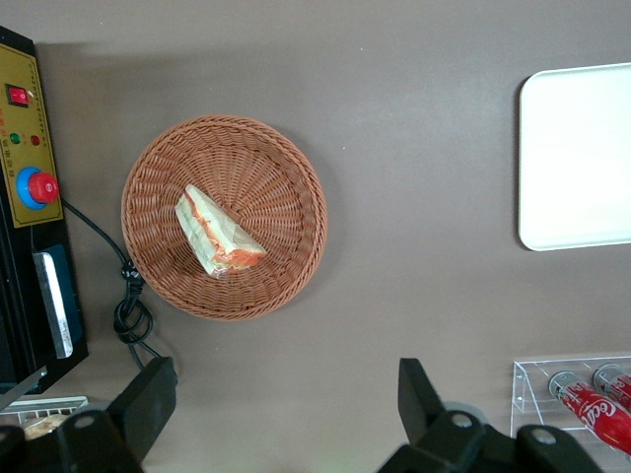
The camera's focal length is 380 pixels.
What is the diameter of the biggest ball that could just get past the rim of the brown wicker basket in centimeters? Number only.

27.3

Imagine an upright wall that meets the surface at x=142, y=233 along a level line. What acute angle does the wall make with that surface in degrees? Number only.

30

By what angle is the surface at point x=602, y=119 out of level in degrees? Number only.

0

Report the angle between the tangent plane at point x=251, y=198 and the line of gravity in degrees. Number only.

87

